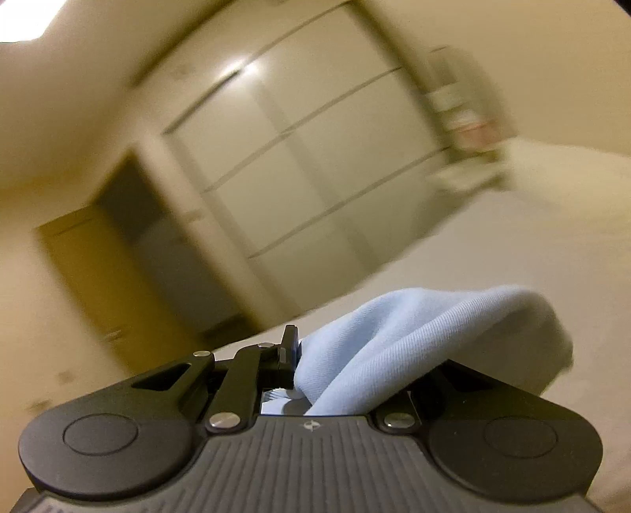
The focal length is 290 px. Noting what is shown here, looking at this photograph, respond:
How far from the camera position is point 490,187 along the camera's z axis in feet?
3.469

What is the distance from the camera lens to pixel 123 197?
6.591 feet

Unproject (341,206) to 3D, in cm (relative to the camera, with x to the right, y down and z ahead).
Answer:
(14.7, -39.3, 172.4)

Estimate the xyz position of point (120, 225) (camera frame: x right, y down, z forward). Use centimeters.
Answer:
(-169.7, -41.4, 213.6)

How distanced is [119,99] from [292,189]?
1636 millimetres

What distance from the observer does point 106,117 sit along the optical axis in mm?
1703

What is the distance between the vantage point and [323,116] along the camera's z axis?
1.520 meters

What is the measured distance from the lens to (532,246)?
57.0cm

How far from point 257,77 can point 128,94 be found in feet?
3.588

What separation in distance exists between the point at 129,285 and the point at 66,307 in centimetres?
59.7

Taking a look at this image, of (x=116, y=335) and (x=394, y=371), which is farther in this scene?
(x=116, y=335)

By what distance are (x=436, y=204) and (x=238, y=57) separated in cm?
151.2

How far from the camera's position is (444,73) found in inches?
41.54

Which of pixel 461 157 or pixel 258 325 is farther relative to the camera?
pixel 258 325

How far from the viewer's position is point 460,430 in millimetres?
52

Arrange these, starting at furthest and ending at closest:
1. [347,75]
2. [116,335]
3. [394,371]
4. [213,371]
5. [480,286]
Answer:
[116,335], [347,75], [480,286], [213,371], [394,371]

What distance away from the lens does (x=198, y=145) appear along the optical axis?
5.711 ft

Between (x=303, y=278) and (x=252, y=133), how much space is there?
100.7 centimetres

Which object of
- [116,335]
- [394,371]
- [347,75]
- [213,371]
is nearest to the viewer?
[394,371]

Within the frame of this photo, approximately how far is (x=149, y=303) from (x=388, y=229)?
1905mm

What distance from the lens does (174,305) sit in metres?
2.343

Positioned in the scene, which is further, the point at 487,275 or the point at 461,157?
the point at 461,157

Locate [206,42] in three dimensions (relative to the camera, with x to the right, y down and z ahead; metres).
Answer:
(-0.717, -1.512, 1.397)
